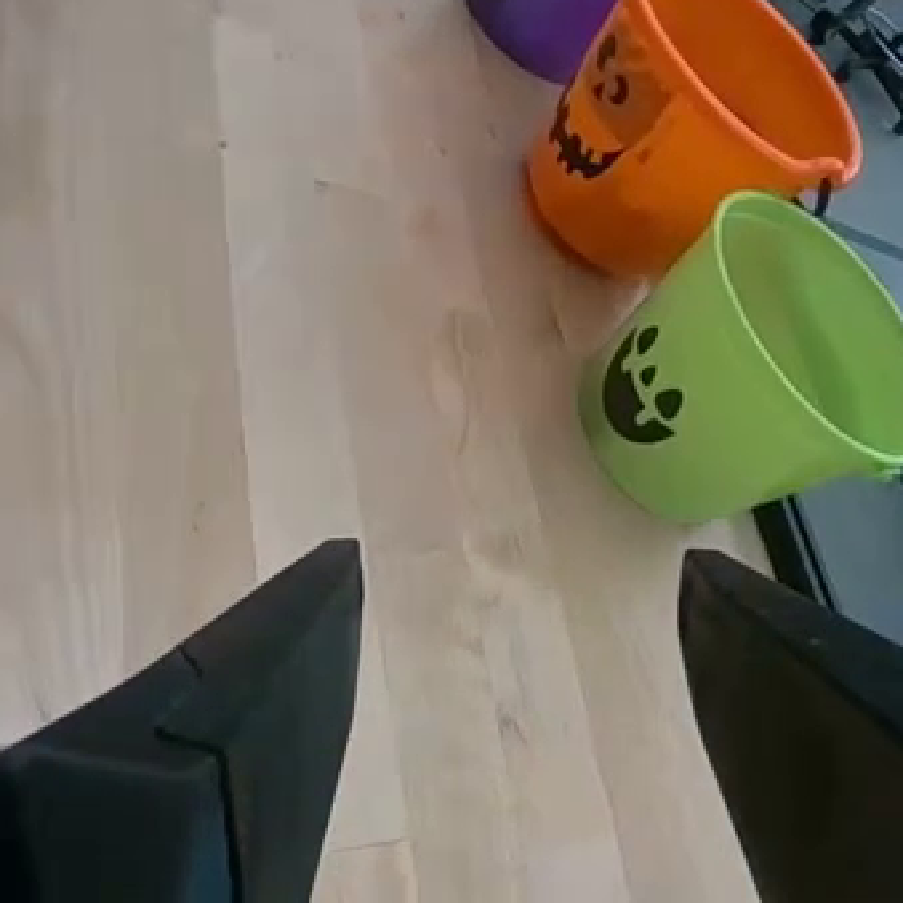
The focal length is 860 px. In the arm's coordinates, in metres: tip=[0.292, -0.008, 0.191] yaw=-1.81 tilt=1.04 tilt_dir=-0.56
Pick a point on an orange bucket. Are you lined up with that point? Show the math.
Orange bucket: at (699, 113)
Where the gripper would land if it went straight down: (168, 828)
Gap right in the picture ≈ 0.162 m
Gap up in the picture ≈ 0.303 m
Picture right, in the arm's axes = (cos(yaw), sin(yaw)) = (cos(-1.81), sin(-1.81)) = (-0.237, -0.972)
Picture up, in the arm's axes = (-sin(yaw), cos(yaw)) = (0.972, -0.237)
Move = gap right · picture right + gap up · picture up = 0.162 · (-0.237, -0.972) + 0.303 · (0.972, -0.237) = (0.256, -0.229) m
New position = tip + move = (0.292, -0.008) + (0.256, -0.229) = (0.548, -0.237) m
Distance to move = √(0.256² + (-0.229)²) = 0.343 m
Lined up (within 0.02 m)? 0.343 ≥ 0.02, so no
